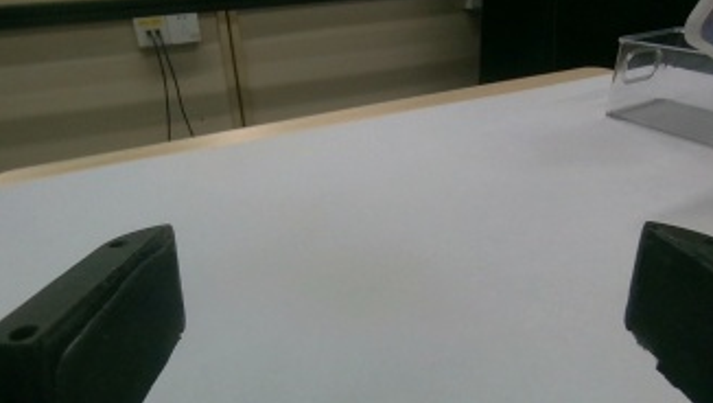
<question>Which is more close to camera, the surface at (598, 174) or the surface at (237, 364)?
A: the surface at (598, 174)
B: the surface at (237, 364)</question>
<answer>B: the surface at (237, 364)</answer>
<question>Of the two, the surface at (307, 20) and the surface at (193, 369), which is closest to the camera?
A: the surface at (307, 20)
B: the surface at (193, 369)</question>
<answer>B: the surface at (193, 369)</answer>
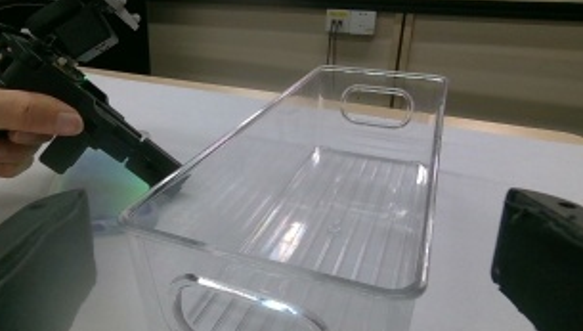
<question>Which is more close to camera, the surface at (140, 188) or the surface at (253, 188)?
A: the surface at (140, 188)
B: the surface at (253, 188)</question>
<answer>B: the surface at (253, 188)</answer>
